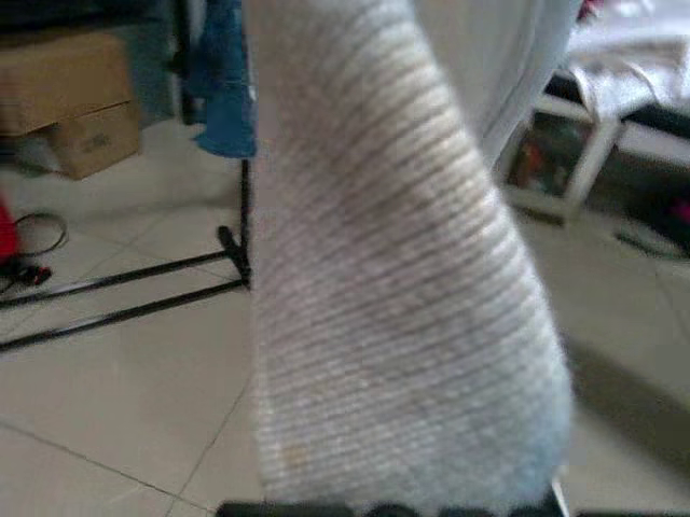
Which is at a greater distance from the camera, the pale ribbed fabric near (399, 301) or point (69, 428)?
point (69, 428)

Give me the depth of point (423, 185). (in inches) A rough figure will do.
3

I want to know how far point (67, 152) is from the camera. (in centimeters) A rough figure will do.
129

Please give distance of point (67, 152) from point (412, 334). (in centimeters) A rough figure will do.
151

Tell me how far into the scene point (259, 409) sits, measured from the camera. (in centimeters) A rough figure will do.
10

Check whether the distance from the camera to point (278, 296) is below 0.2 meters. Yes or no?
yes

